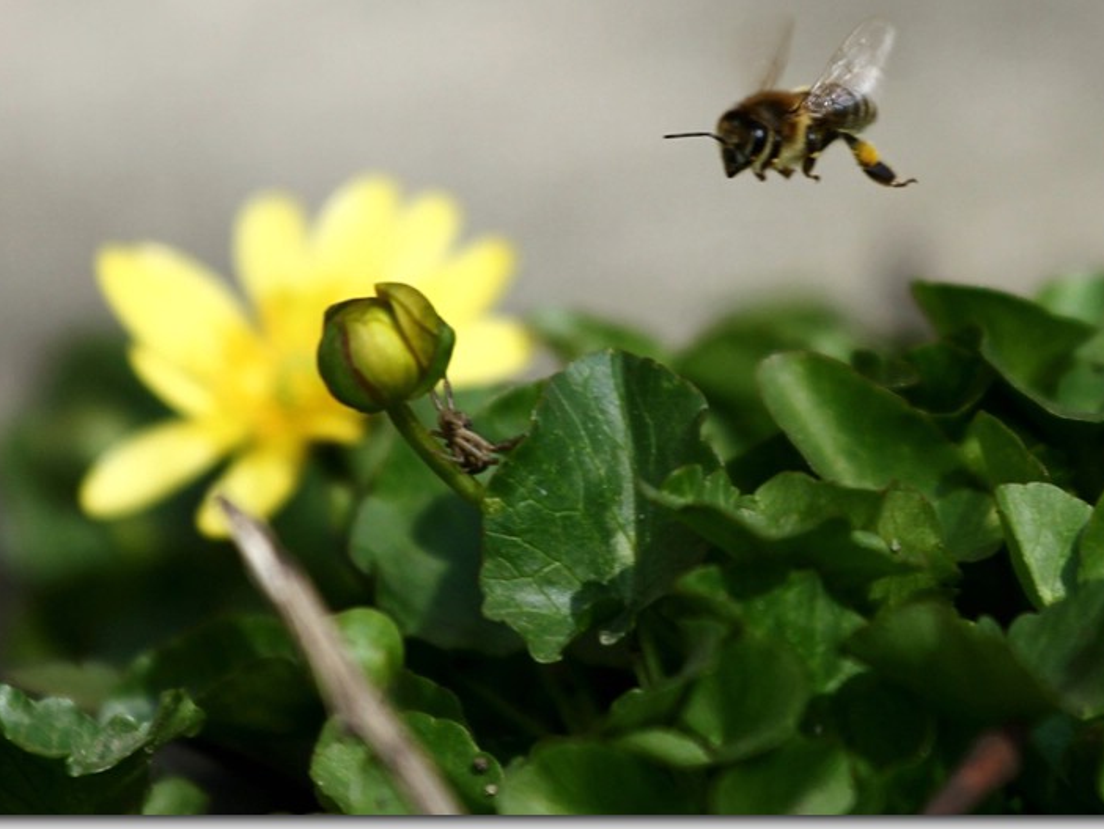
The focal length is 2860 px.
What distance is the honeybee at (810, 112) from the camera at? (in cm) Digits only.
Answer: 21.2
